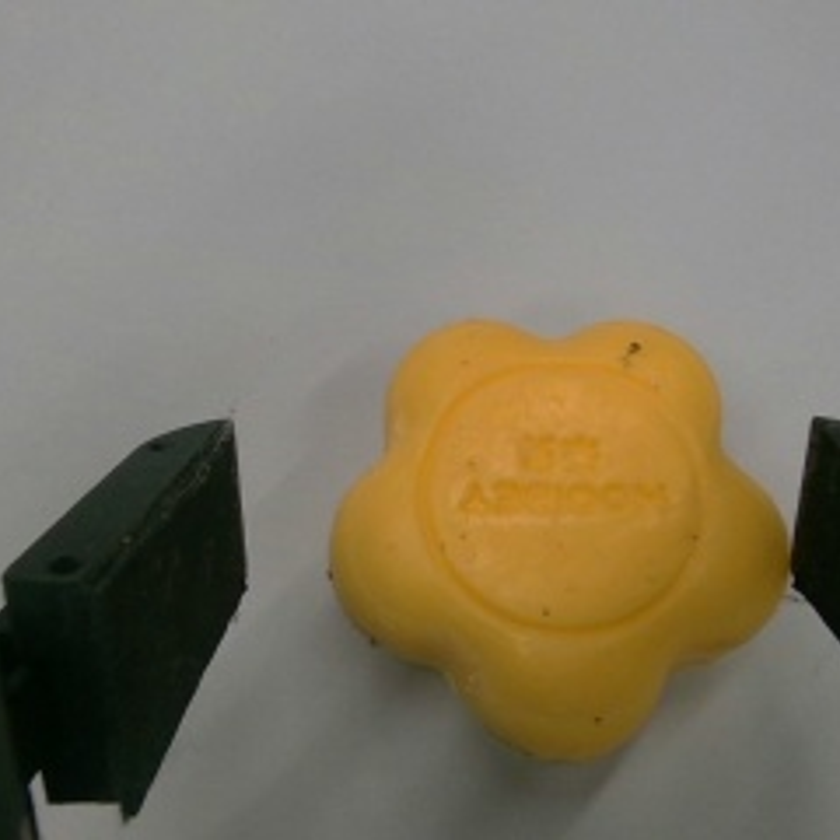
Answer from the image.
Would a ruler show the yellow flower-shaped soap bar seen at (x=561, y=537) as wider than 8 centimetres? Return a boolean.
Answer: false
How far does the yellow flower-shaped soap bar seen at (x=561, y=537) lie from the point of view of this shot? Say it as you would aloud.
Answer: ten centimetres
